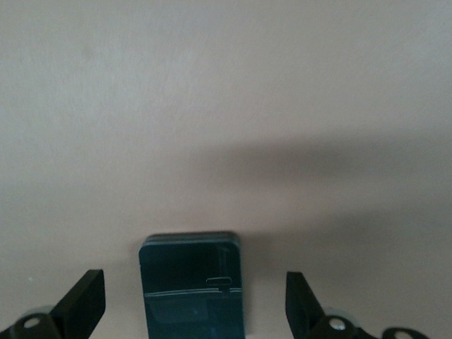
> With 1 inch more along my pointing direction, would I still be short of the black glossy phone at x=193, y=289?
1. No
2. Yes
2.
